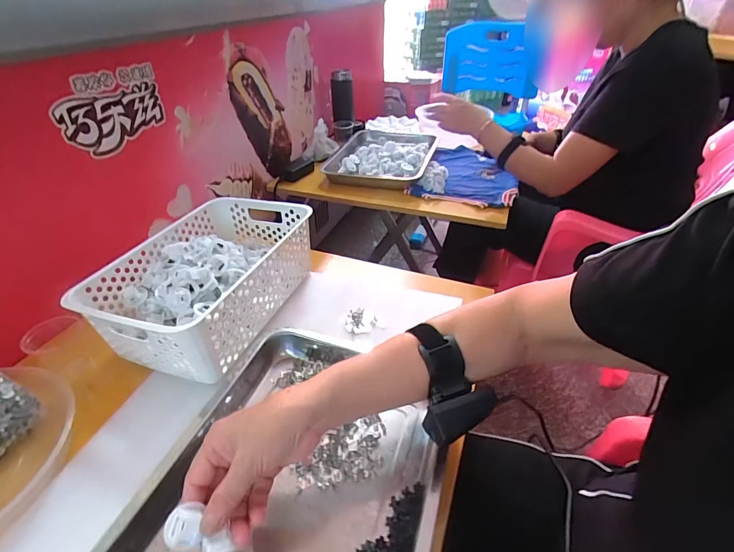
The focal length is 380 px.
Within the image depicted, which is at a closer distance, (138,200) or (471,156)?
(138,200)

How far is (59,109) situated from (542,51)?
4.291 feet

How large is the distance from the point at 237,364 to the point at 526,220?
805 millimetres

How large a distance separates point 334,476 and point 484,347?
21.1 centimetres

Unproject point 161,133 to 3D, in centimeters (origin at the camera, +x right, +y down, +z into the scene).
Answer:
(-36.6, -25.4, 67.4)

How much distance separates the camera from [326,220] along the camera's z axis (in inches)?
55.96

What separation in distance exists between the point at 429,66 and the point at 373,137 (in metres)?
1.395

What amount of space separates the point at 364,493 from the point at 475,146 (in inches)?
39.84

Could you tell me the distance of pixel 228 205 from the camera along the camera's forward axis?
68.9 cm

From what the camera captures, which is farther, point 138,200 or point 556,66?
point 556,66

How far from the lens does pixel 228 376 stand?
0.502 meters

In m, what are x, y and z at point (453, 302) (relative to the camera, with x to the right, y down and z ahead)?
(0.142, 0.043, 0.621)

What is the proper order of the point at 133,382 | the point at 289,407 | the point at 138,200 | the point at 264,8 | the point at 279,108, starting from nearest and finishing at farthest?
1. the point at 289,407
2. the point at 133,382
3. the point at 138,200
4. the point at 264,8
5. the point at 279,108

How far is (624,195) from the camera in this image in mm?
825

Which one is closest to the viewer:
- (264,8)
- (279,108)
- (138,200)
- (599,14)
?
(138,200)

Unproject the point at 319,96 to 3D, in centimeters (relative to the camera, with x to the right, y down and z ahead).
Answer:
(-13.6, -50.9, 107.6)

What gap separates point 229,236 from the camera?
2.380 ft

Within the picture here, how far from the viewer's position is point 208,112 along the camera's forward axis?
750 mm

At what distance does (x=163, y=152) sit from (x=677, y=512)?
0.817m

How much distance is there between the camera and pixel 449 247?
43.68 inches

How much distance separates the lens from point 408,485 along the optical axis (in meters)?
0.396

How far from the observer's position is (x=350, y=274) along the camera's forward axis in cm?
69.1

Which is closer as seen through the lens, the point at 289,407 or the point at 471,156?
the point at 289,407
